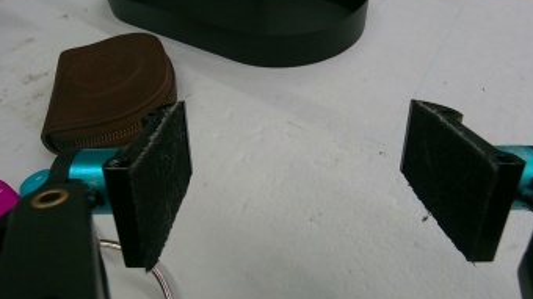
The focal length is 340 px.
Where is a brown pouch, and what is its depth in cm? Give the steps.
Position in the image: (116, 74)
Endpoints: (51, 97), (174, 85)
Size in the image = √((174 - 51)² + (97 - 85)²) = 124 px
True size ≈ 8.4 cm
Distance from the camera = focal length · true size / size in the image = 340 · 8.4 / 124 = 23.0 cm
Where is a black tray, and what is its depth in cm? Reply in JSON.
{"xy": [268, 10], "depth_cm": 34.3}
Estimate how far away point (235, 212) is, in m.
0.188
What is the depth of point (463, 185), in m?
0.081
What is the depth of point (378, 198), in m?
0.187
